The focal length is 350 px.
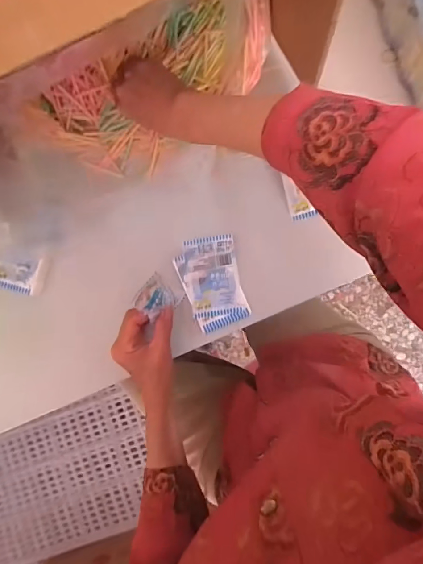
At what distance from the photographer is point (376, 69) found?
0.485 meters

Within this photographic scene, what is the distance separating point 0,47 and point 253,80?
30.1cm

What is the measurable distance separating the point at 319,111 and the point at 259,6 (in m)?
0.240

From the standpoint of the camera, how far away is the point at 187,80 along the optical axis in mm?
457

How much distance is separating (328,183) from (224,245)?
0.656 feet

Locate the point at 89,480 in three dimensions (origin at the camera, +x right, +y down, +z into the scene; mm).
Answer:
(-277, 448, 801)

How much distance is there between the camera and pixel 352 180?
10.71 inches

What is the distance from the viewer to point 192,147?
46.1 centimetres

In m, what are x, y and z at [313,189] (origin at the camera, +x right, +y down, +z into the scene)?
(0.085, -0.078, 0.297)

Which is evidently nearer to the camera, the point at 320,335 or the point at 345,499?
the point at 345,499

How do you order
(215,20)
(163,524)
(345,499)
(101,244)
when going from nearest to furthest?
(345,499), (163,524), (215,20), (101,244)

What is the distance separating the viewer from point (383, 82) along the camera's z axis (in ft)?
1.589

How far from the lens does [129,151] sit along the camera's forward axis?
0.478 metres

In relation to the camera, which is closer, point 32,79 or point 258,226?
point 32,79

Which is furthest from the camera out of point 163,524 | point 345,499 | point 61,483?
point 61,483

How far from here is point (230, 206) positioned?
1.568 ft

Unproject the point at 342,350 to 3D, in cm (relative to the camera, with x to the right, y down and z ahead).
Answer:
(19.1, 9.9, 51.6)

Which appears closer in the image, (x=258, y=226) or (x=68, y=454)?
(x=258, y=226)

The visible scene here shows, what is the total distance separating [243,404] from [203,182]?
1.042 feet

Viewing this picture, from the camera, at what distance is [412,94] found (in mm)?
450

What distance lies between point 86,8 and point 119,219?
0.285 m

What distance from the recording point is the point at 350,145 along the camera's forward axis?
0.262 m

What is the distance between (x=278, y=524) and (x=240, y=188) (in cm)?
36.6
